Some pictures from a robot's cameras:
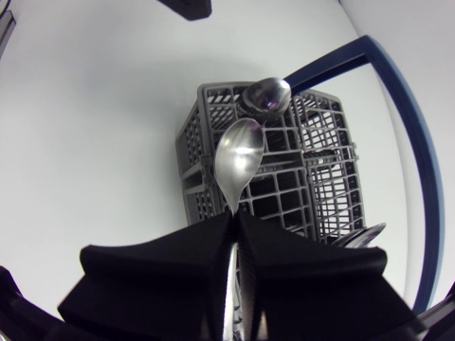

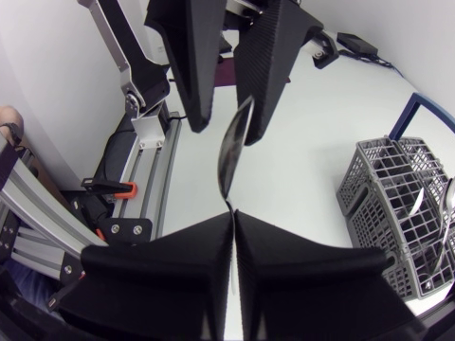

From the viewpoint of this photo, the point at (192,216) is 34.3 centimetres away.
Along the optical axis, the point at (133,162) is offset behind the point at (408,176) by 17.6 centimetres.
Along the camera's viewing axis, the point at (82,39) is 104.1 centimetres out.
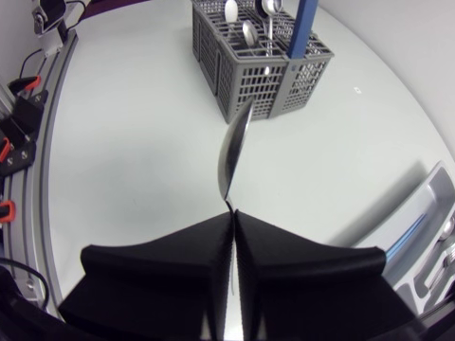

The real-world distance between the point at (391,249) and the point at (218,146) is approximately 30.7 centimetres.
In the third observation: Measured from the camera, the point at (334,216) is 26.4 centimetres away.
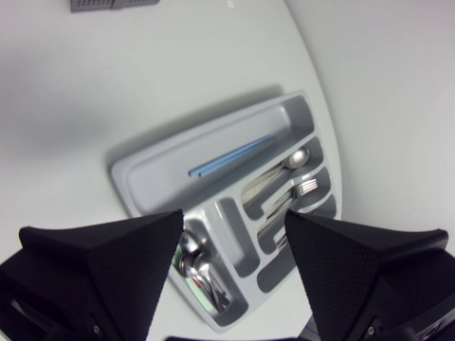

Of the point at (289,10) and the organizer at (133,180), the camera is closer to the organizer at (133,180).
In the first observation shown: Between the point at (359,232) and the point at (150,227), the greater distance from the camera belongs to the point at (150,227).
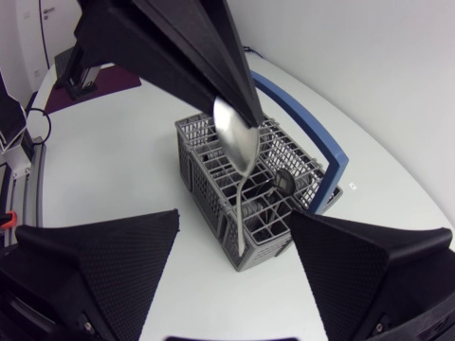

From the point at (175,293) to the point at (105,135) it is 37.4 centimetres.
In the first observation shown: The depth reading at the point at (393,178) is 43.2 centimetres.
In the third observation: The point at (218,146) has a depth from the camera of 29.7 centimetres.
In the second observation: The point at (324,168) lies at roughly 37.9 centimetres from the camera.
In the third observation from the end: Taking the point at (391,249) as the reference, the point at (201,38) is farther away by 6.3 centimetres.
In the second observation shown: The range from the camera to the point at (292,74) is 63.7 centimetres.
